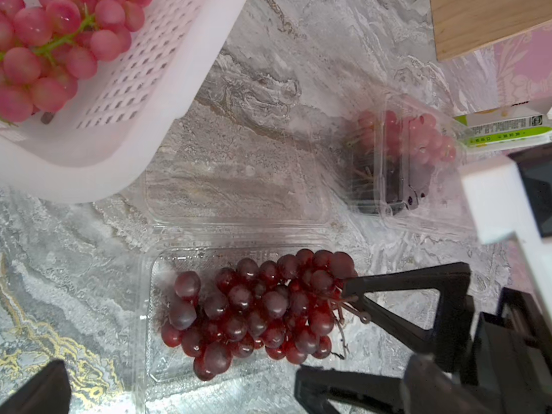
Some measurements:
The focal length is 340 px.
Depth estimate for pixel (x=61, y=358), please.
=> Somewhere near 21.5 cm.
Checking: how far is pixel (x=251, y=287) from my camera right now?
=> 26.5 cm or so.
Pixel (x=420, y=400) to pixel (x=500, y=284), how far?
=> Roughly 64.8 cm.
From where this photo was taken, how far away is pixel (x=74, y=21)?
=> 18.1 cm, roughly.
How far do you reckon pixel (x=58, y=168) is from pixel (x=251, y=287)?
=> The distance is about 17.0 cm.
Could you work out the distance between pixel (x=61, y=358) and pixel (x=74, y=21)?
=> My estimate is 19.8 cm.
